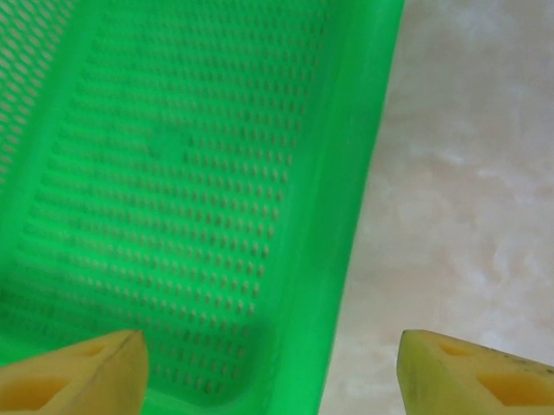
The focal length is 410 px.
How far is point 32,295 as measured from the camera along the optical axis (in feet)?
0.860

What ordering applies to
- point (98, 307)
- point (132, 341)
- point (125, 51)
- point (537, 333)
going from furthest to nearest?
point (125, 51)
point (98, 307)
point (537, 333)
point (132, 341)

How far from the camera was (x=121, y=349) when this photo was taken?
81 mm

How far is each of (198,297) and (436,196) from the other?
0.504 feet

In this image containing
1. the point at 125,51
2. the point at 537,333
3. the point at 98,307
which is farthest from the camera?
the point at 125,51

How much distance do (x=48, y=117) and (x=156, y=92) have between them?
8.1 centimetres

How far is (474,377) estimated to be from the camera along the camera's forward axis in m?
0.070

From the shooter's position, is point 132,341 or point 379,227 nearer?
point 132,341

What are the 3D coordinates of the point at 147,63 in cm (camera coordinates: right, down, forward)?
(-9.3, -10.3, 28.6)

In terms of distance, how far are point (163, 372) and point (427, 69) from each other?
246 mm

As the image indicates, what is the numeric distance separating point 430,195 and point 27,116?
0.269 metres

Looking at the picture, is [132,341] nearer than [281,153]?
Yes

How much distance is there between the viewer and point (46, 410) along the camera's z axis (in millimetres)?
61

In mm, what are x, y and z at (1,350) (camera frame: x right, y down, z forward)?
(-174, 90, 254)

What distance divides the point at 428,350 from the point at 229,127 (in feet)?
0.693

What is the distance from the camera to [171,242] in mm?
255

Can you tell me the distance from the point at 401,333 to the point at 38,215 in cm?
24.4

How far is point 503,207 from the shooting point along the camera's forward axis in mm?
232

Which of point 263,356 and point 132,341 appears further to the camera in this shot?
point 263,356

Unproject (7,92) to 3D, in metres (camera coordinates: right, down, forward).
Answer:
(-0.176, -0.075, 0.258)

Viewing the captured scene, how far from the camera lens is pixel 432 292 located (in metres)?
0.228

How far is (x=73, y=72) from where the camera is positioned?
0.957 ft

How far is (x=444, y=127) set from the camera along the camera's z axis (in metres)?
0.247
